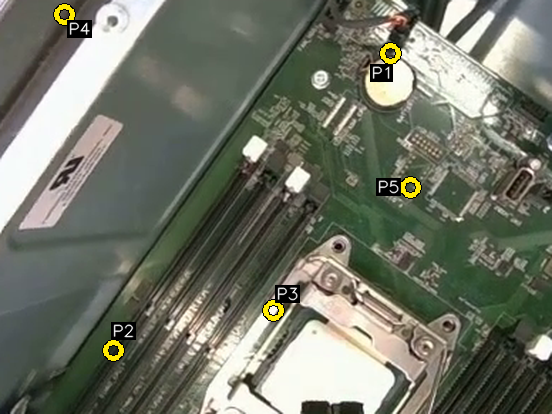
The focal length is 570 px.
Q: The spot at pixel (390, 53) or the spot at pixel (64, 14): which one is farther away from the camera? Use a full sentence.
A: In this photo, of the spot at pixel (390, 53) and the spot at pixel (64, 14), the more distant one is the spot at pixel (390, 53).
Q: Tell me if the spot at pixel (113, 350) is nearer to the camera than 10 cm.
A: No
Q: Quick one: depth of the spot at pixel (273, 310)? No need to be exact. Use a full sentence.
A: The depth of the spot at pixel (273, 310) is 23 cm.
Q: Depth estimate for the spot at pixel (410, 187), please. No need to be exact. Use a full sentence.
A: The camera sees the spot at pixel (410, 187) at a depth of 23 cm.
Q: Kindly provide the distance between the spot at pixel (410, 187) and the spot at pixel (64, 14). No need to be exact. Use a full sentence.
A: The vector from the spot at pixel (410, 187) to the spot at pixel (64, 14) has a length of 17 cm.
